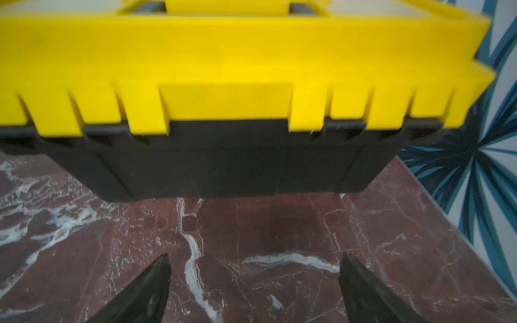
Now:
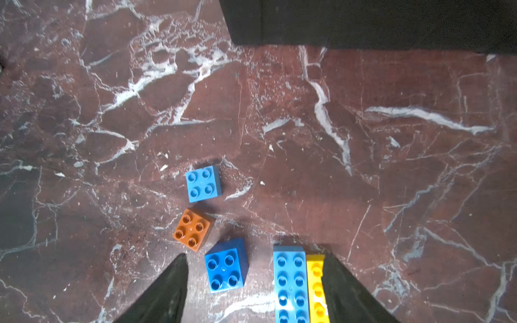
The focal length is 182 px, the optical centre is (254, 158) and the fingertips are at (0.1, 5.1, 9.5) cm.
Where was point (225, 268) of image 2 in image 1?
out of view
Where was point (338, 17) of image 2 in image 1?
[192, 178]
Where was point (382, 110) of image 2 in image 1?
[259, 260]
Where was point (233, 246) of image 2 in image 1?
out of view
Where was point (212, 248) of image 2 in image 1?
out of view
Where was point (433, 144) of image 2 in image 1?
[318, 297]
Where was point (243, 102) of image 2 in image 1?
[96, 270]
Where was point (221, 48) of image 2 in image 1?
[93, 205]
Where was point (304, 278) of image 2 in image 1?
out of view
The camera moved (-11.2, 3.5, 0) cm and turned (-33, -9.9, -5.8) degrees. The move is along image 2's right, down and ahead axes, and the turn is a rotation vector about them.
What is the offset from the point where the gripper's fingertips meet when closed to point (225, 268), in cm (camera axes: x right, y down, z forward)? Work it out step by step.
Match in image 1: out of view, so can't triangulate
Depth ≈ 16.9 cm
Right of the camera ≈ -2.7 cm
Down from the camera ≈ 9.5 cm
From the fingertips = (right, down, depth) − fingertips = (-2.7, 9.5, 16.9) − (0.1, 5.1, 9.5) = (-2.8, 4.4, 7.4) cm
If I closed now, would that point be between the fingertips? no
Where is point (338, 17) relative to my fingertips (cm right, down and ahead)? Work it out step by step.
Match in image 1: (192, 178)
Lens distortion: small
With the camera's turn undone = (192, 178) rotated by (33, 9.9, 5.8) degrees = (225, 62)
Shift in x = 225 − 338 = -113 px
Pixels from centre = 225 − 254 = -29 px
Depth = (focal length × move right − pixels from centre × move ahead) ÷ shift = (182 × (-11.2) − (-29) × 0) ÷ (-113) = (-2038.4 − 0) ÷ (-113) = -2038.4 ÷ (-113) = 18.0 cm
Right of the camera ≈ 8.5 cm
Down from the camera ≈ -13.1 cm
From the fingertips = (right, down, depth) − fingertips = (8.5, -13.1, 18.0) − (0.1, 5.1, 9.5) = (8.4, -18.2, 8.5) cm
If I closed now, would that point be between the fingertips? no
